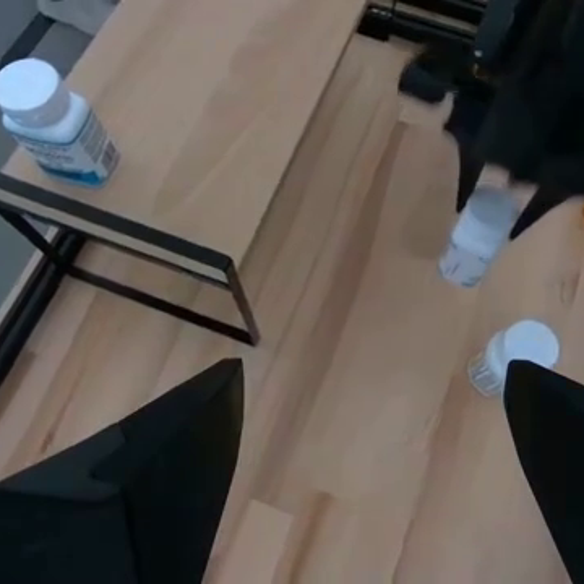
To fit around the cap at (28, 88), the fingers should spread 1.5in.
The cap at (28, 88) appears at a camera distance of 12.2in.
